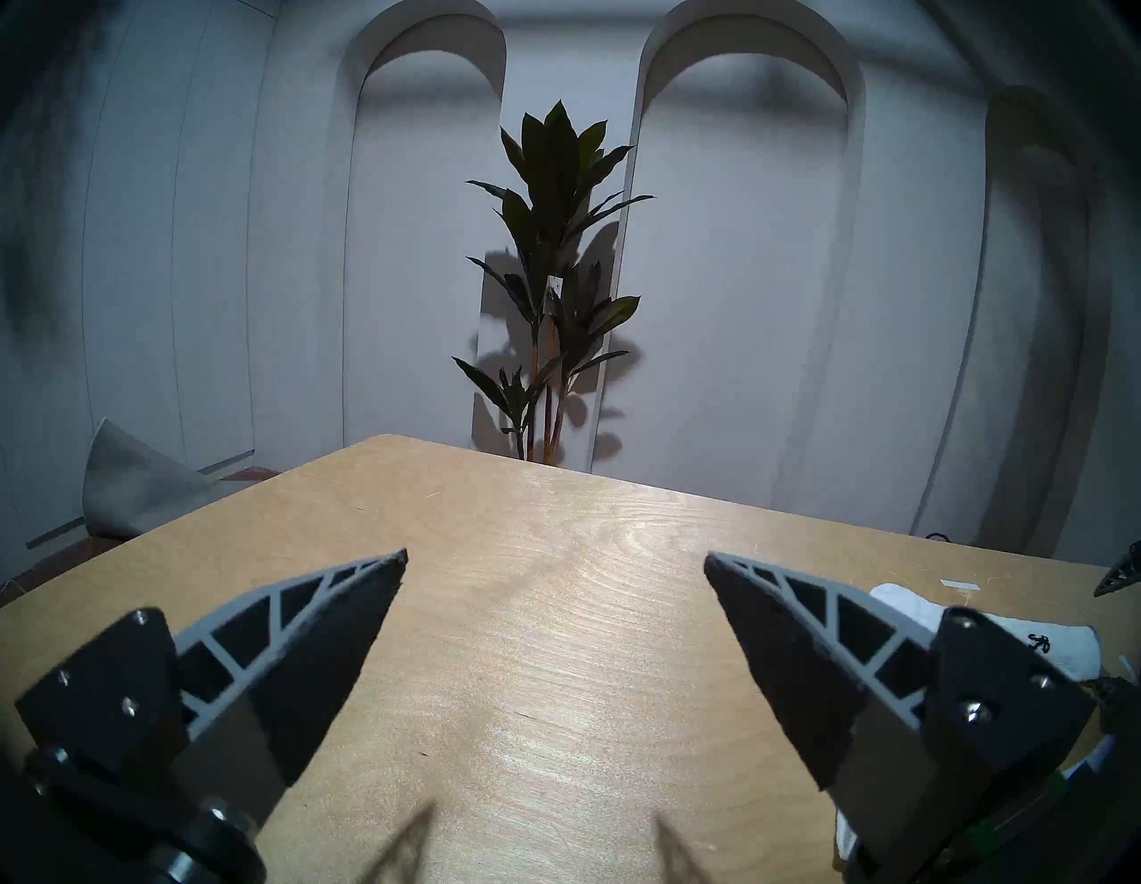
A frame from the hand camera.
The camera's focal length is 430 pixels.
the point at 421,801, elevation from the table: 0 cm
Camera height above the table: 19 cm
